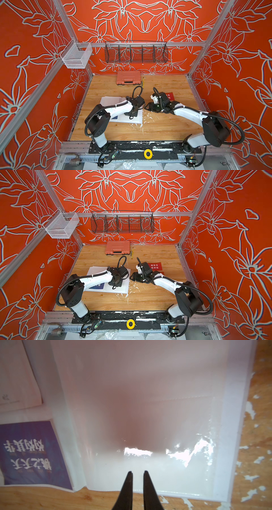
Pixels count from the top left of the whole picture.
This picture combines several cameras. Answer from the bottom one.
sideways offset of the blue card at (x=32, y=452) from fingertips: left: 17.0 centimetres
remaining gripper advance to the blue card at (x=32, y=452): 5.6 centimetres
